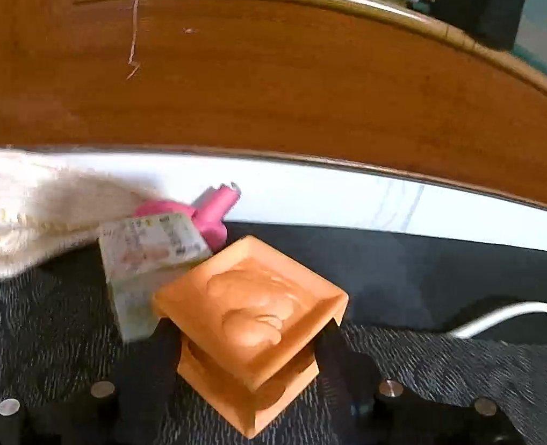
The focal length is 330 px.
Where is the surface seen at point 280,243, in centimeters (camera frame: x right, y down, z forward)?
(0.5, 1.5, 23.0)

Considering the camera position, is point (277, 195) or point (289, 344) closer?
point (289, 344)

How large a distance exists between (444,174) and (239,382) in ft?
0.688

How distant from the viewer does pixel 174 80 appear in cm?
17.3

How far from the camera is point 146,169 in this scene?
212 millimetres

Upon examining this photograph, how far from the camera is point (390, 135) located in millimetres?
204

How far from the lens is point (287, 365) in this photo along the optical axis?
0.106 m

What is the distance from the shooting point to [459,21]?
15.4cm

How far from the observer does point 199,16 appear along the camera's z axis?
15.0 centimetres

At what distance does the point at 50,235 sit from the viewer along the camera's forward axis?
185 millimetres

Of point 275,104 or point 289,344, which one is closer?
point 289,344

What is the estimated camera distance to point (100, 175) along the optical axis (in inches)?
7.94

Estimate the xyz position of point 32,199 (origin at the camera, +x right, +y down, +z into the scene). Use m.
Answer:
(-0.155, -0.017, 0.173)

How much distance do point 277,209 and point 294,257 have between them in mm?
40

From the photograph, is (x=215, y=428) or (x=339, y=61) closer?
(x=215, y=428)

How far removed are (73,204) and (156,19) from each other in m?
0.129

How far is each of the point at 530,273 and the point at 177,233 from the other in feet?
1.047

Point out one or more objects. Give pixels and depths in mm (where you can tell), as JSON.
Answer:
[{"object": "small printed packet", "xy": [141, 259], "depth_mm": 137}, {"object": "orange block", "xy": [251, 334], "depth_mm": 104}, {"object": "white cable", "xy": [529, 308]}]
